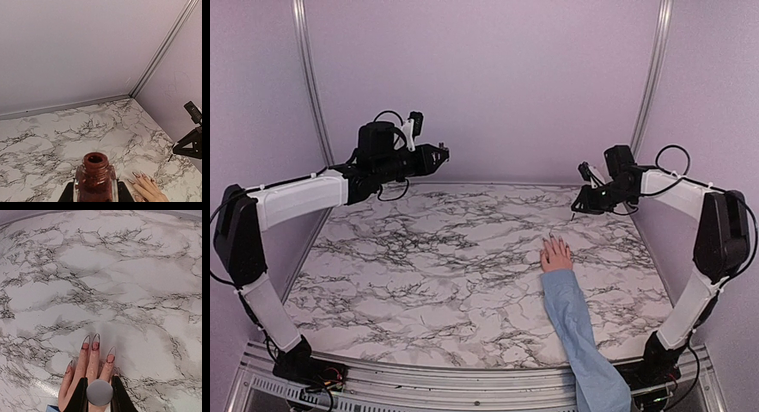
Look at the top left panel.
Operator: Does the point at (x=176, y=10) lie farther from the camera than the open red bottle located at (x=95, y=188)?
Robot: yes
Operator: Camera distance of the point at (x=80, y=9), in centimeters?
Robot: approx. 38.3 cm
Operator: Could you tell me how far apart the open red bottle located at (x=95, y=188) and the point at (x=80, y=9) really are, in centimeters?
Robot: approx. 41.0 cm
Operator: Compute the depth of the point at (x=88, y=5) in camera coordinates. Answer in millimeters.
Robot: approx. 386 mm
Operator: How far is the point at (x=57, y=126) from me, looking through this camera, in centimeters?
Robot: approx. 50.4 cm
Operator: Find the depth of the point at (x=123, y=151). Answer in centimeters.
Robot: approx. 54.2 cm
